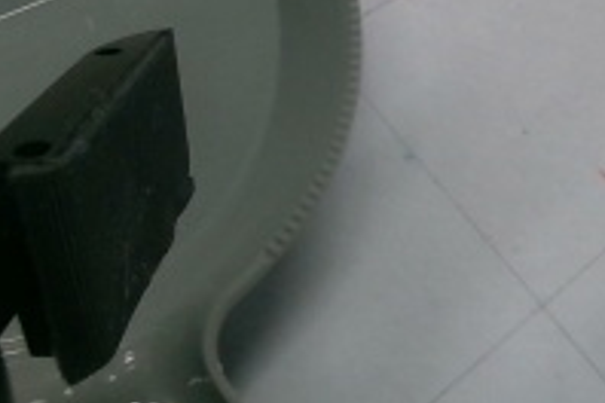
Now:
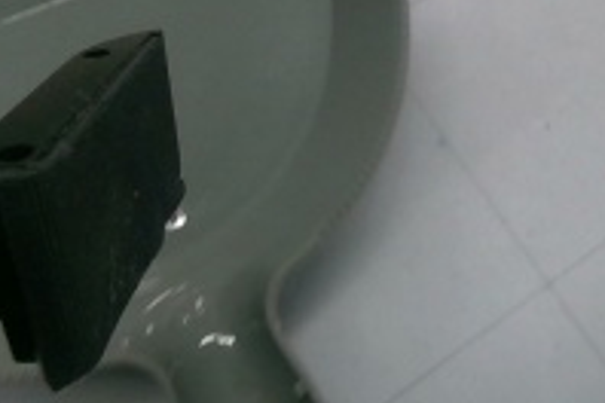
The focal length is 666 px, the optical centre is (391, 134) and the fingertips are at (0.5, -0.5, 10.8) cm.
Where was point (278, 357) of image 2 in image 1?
out of view
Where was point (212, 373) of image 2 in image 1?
out of view
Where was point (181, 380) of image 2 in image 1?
out of view
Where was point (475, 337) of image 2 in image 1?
[463, 375]
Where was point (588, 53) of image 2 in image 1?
[560, 53]
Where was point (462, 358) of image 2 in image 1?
[450, 401]
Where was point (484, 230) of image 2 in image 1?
[464, 250]
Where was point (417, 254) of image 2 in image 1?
[389, 283]
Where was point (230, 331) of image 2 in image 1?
[166, 387]
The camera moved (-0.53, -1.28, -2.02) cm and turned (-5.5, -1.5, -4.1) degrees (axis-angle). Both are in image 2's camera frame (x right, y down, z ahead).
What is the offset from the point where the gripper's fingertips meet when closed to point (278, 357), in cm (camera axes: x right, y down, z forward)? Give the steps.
Match in image 1: out of view, so can't triangulate
Estimated depth ≈ 15.6 cm
Right of the camera = (x - centre x) * depth / focal length = (278 - 391) * 15.6 / 666 = -2.6 cm
Down from the camera = (y - centre y) * depth / focal length = (357 - 134) * 15.6 / 666 = 5.2 cm
Offset = (right, down, depth) - fingertips = (-2.6, 5.2, 15.6) - (0.5, -0.5, 10.8) = (-3.1, 5.7, 4.8) cm
Between the fingers? no
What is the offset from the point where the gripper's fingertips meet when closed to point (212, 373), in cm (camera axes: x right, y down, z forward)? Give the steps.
Match in image 1: out of view, so can't triangulate
Estimated depth ≈ 15.7 cm
Right of the camera = (x - centre x) * depth / focal length = (212 - 391) * 15.7 / 666 = -4.2 cm
Down from the camera = (y - centre y) * depth / focal length = (373 - 134) * 15.7 / 666 = 5.6 cm
Offset = (right, down, depth) - fingertips = (-4.2, 5.6, 15.7) - (0.5, -0.5, 10.8) = (-4.7, 6.1, 4.9) cm
Between the fingers? no
